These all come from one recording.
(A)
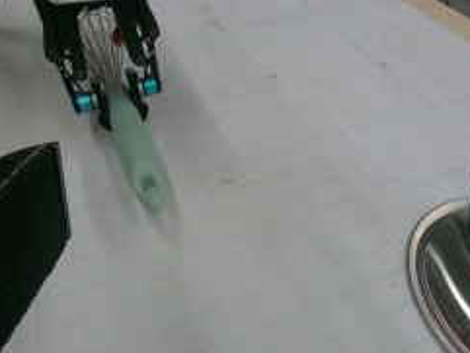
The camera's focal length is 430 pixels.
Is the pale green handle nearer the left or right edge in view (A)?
Left
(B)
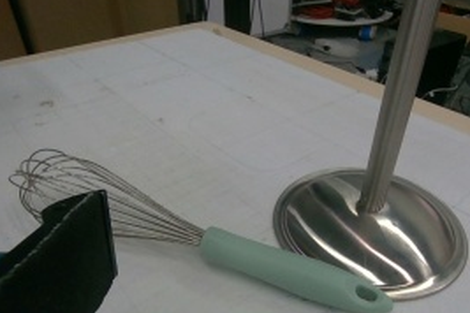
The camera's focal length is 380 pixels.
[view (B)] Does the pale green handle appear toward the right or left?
Right
